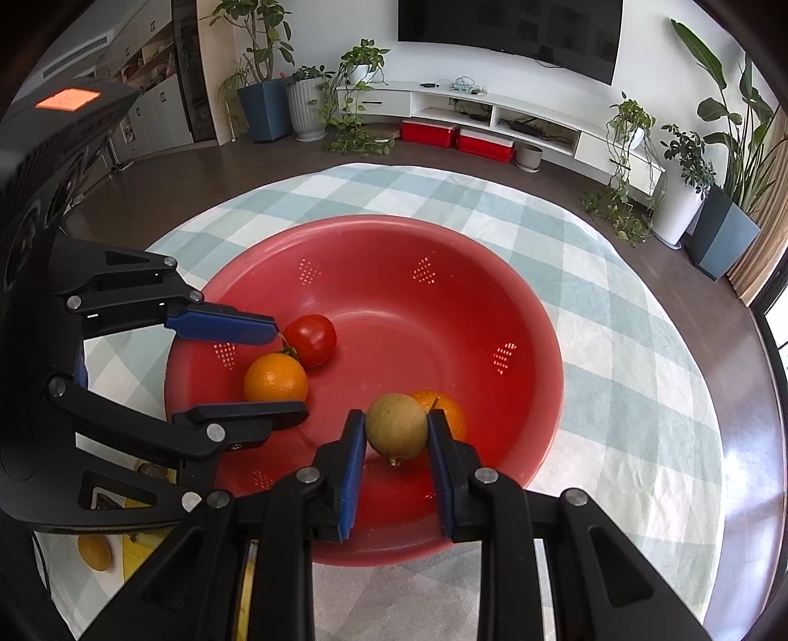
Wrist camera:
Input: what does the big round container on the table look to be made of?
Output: red plastic
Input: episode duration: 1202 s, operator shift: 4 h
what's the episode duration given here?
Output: The episode duration is 1202 s.
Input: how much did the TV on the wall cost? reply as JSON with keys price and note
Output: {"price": null, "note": "can't tell the price from a photo"}
Input: Estimate how far from the lens the big orange @ 276,380 is. Give it in cm.
Output: 14.4
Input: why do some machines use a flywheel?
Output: A flywheel stores rotational energy and smooths out changes in speed.
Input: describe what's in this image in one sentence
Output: Black robot grippers work over a round table with a checked cloth, one holding a brownish round fruit above a red basin with fruit in it, in a room with plants and a wall-mounted TV.
Input: I'm wondering whether the tomato @ 311,340 is less wide than 6 centimetres.
Output: Yes.
